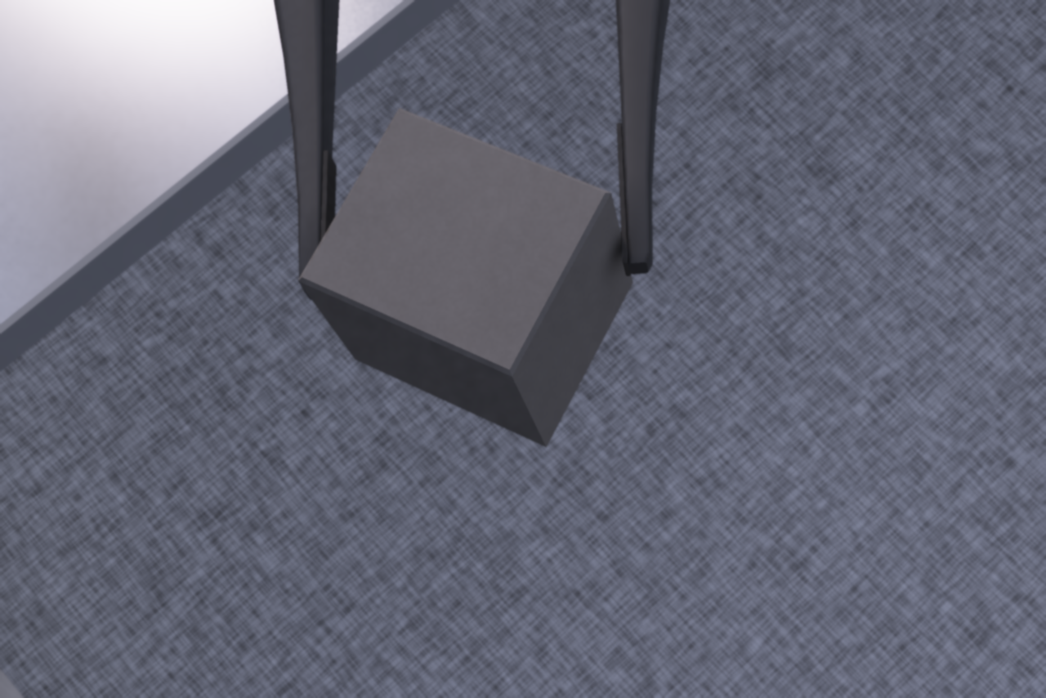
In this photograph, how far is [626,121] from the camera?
0.946 ft

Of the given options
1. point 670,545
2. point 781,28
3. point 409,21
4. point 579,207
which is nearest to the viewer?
point 579,207

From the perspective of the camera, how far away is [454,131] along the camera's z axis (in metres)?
0.28

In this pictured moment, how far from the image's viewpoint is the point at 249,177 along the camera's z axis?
4.326 feet

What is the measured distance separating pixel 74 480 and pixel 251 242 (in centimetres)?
23.2

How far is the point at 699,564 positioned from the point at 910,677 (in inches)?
6.90

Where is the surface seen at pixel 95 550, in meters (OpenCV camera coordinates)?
(-0.324, 0.153, 1.231)

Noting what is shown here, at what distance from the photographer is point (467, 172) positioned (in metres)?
0.27

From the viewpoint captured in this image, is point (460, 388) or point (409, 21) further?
point (409, 21)

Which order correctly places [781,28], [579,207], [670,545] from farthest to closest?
[781,28], [670,545], [579,207]

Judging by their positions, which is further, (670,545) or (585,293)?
(670,545)

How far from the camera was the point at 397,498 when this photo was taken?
1241 millimetres

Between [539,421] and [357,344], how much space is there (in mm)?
37

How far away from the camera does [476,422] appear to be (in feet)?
4.13

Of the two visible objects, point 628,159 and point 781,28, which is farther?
point 781,28

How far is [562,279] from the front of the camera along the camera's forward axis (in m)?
0.26

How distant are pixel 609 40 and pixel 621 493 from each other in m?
0.38

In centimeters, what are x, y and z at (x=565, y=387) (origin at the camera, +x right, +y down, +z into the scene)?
(0.7, 0.7, 28.9)

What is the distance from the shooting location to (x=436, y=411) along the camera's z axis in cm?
126.1

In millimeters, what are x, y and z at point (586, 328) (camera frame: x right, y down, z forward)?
(11, -4, 286)

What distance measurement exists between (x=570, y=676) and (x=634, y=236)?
958 mm

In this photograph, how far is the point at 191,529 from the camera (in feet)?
4.05

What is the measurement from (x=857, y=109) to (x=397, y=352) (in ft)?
3.64
